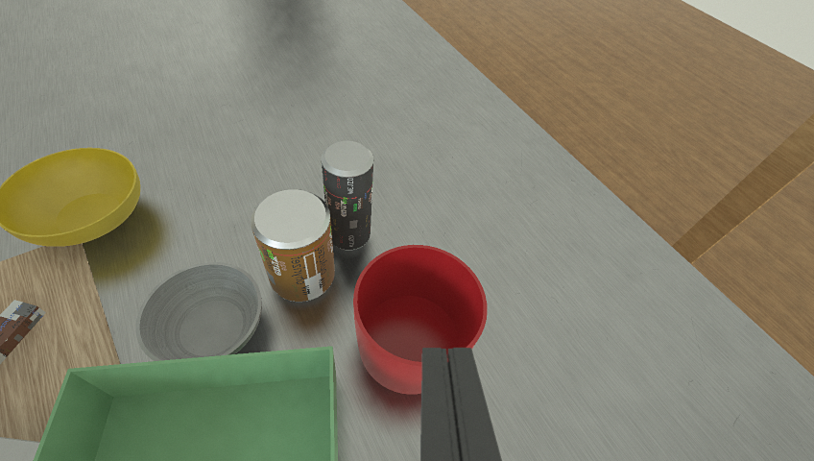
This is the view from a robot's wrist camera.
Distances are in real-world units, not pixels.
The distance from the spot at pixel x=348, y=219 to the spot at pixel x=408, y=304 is 11.7 cm.
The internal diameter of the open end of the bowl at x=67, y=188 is 13.2 cm.
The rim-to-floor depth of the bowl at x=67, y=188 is 4.5 cm.
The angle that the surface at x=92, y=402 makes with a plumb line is 0 deg.
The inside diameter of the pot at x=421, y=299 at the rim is 11.3 cm.
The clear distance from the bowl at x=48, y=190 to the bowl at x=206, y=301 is 10.3 cm.
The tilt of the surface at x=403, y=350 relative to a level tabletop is 0 deg.
